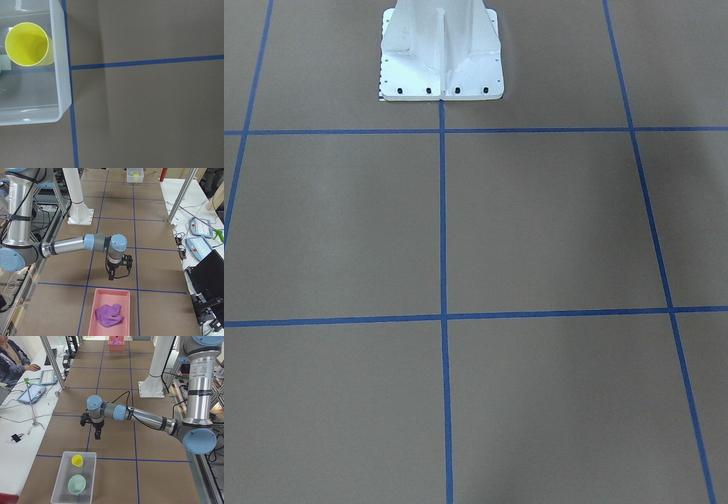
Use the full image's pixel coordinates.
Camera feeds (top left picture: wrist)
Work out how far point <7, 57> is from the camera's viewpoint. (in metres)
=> 0.366 metres, roughly.
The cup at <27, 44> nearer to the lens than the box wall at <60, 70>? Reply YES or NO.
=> NO
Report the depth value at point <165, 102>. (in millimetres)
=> Point <165, 102> sits about 368 millimetres away.
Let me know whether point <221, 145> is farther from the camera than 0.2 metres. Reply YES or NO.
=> YES
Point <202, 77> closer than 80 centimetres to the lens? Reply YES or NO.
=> YES
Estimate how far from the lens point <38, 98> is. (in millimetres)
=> Around 367 millimetres.
